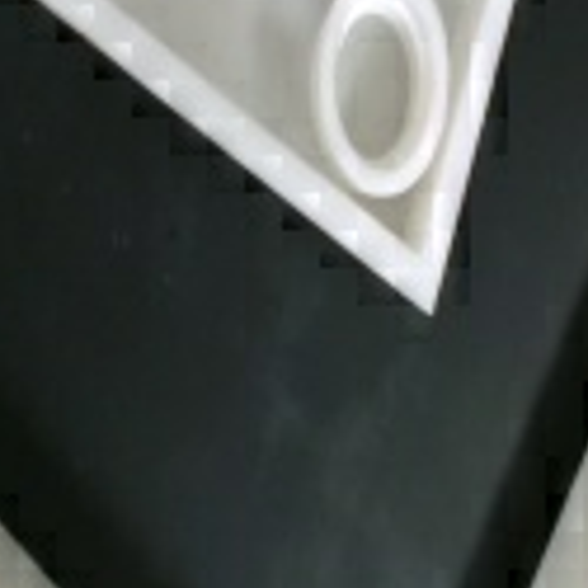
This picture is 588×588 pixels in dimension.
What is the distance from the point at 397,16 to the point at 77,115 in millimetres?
87

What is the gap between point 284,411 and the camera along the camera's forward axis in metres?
0.213

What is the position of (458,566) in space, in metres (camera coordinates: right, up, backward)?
(0.049, -0.046, -0.220)

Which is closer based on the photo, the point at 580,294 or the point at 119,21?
the point at 119,21

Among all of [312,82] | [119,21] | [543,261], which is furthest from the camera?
[543,261]

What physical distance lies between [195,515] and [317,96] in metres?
0.076

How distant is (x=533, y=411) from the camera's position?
220mm

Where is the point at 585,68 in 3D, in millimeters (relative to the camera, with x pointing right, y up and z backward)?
(86, 37, -217)

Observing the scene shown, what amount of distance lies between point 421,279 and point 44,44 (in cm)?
10.7

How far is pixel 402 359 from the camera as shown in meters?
0.216

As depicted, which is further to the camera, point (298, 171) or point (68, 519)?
point (68, 519)

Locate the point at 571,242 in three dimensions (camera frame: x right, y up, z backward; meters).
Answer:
(0.083, 0.009, -0.219)

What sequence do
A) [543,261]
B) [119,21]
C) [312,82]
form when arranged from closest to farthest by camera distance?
[119,21], [312,82], [543,261]

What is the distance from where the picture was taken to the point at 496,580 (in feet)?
0.724

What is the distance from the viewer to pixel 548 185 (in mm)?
217

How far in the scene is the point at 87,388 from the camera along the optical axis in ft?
0.683

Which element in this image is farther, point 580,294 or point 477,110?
point 580,294

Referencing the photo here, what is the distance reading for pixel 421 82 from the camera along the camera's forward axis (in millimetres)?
191

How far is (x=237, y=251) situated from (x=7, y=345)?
6.4cm

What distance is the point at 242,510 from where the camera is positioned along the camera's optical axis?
0.213m

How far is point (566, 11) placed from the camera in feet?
0.708

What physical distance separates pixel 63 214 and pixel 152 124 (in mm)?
28
